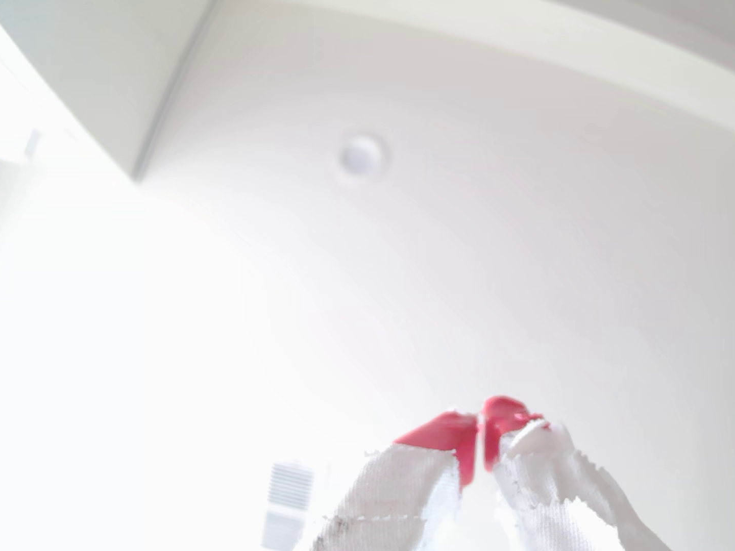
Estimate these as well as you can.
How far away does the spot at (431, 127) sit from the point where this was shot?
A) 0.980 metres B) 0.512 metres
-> B)
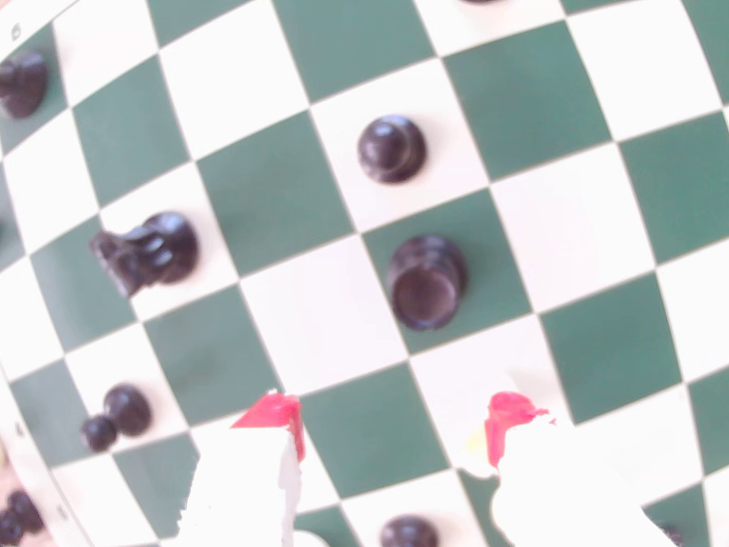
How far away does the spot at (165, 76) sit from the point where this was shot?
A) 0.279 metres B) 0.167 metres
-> B)
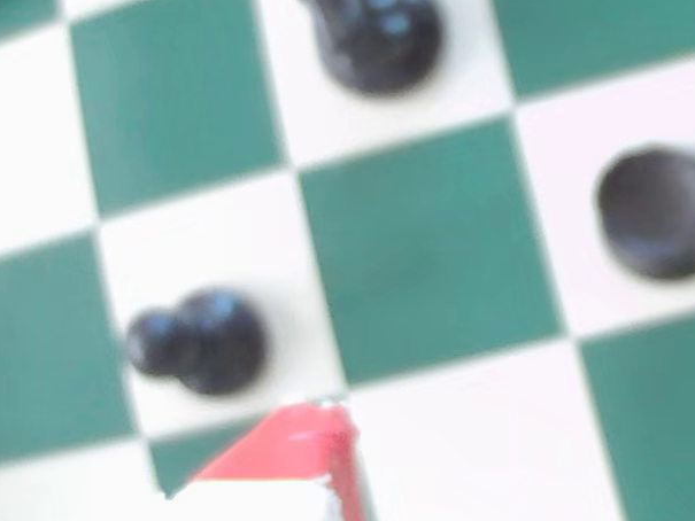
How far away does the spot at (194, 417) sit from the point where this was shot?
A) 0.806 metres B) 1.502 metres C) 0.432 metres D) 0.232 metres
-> D)
